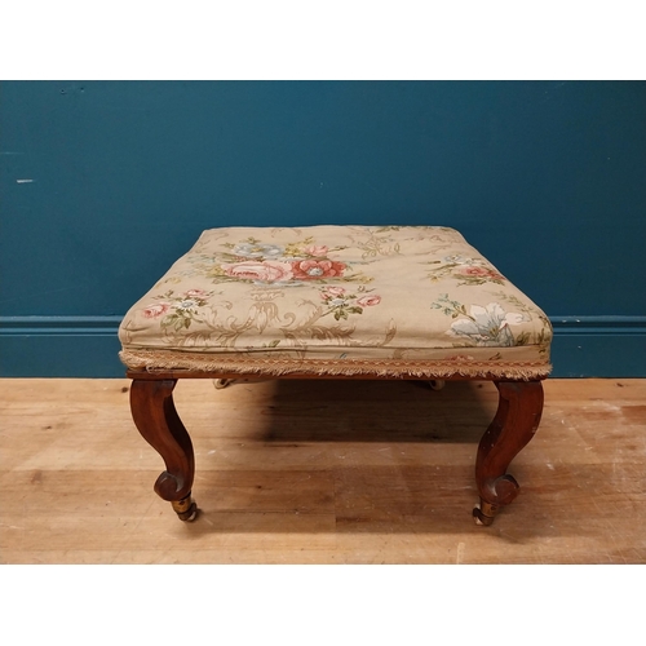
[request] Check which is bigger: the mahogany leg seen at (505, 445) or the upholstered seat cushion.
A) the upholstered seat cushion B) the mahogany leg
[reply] A
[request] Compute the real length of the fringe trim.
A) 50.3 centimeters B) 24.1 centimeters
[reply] A
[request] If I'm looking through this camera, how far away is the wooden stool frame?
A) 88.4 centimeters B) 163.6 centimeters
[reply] A
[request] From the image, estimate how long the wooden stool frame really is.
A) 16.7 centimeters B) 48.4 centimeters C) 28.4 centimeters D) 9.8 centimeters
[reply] B
